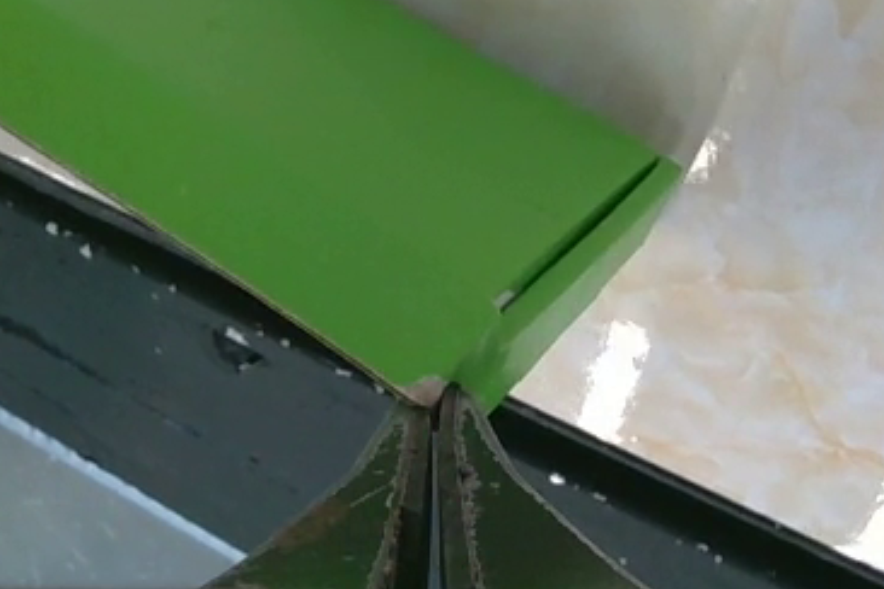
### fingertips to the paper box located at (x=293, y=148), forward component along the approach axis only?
5.0 centimeters more.

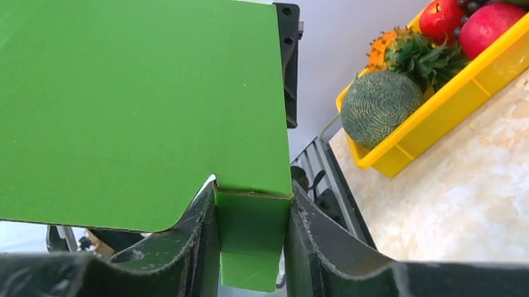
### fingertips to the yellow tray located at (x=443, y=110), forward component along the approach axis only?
23.8 centimeters more.

